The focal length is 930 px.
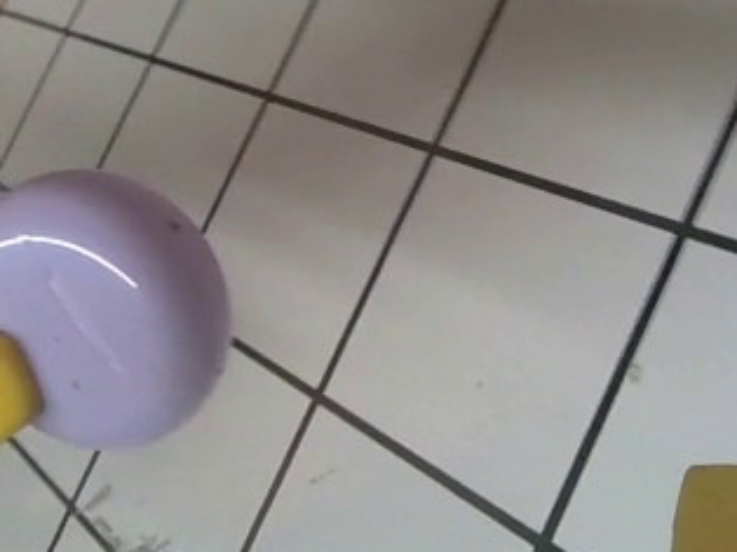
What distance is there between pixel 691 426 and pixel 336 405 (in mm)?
124

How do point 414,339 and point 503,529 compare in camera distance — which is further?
point 414,339

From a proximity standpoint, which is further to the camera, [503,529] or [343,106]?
[343,106]

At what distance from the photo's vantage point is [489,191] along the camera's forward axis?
1.066 ft

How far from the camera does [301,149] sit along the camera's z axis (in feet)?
1.268

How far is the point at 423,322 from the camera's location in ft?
1.069

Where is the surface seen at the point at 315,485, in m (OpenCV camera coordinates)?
(-0.019, 0.073, 0.334)

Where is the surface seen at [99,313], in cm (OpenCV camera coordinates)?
(-4.2, 0.6, 14.2)

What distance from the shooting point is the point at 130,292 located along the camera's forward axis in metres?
0.140

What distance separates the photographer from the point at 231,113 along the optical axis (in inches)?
16.58

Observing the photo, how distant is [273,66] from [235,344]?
12.7 cm

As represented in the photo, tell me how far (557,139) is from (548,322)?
0.063m

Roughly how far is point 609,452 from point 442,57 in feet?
0.524

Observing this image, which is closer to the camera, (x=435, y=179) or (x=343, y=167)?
(x=435, y=179)

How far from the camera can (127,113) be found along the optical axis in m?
0.472

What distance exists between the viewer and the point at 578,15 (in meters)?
0.322

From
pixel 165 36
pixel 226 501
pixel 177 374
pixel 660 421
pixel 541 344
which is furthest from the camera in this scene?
pixel 165 36

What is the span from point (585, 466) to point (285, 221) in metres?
0.160

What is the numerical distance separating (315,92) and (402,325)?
118 mm

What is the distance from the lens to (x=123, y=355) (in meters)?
0.145

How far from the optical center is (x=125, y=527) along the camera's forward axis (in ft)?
1.266

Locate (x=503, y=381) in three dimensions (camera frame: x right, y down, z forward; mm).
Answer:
(42, 33, 302)

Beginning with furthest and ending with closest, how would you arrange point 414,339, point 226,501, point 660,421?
point 226,501
point 414,339
point 660,421
